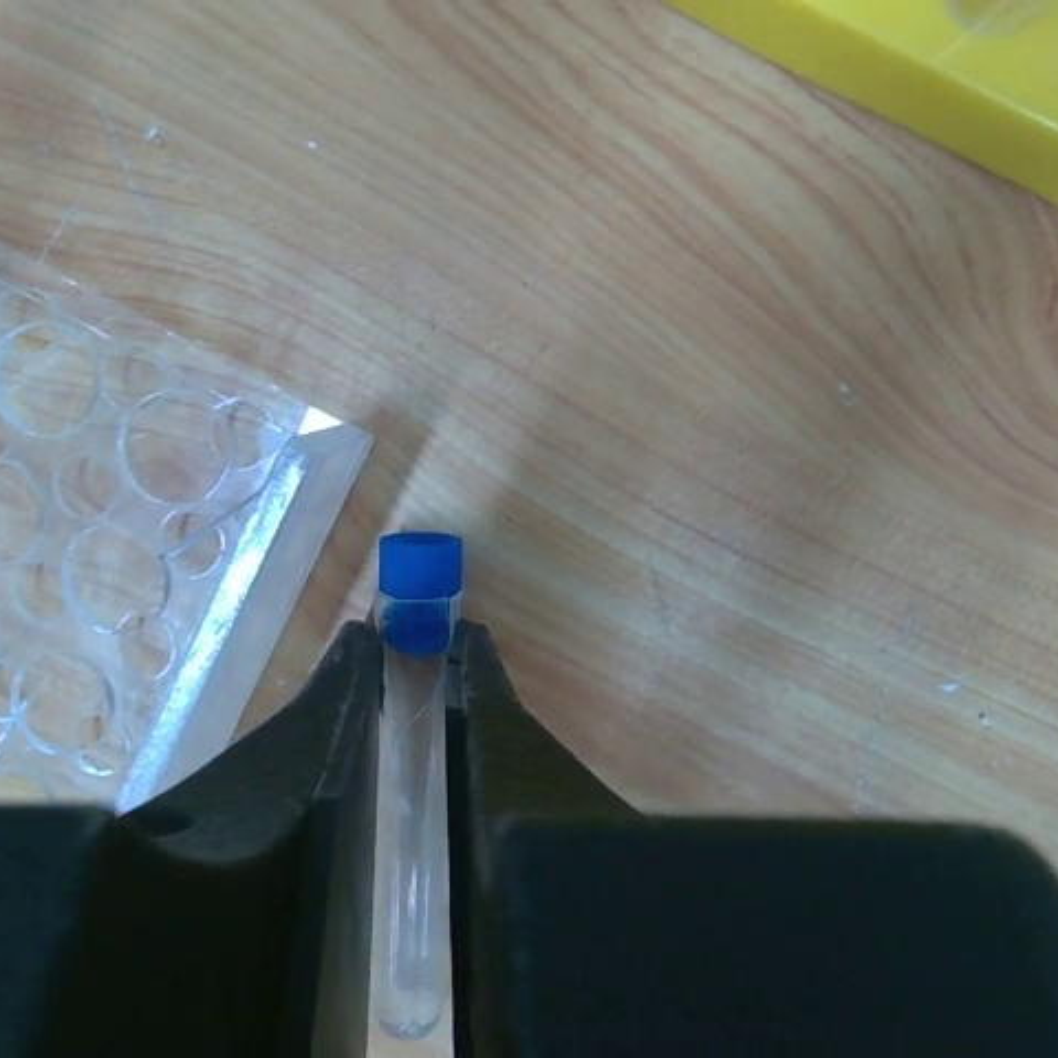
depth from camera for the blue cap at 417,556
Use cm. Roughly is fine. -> 14 centimeters
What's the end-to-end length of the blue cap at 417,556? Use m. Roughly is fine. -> 0.02 meters
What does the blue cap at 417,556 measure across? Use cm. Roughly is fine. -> 1 centimeter
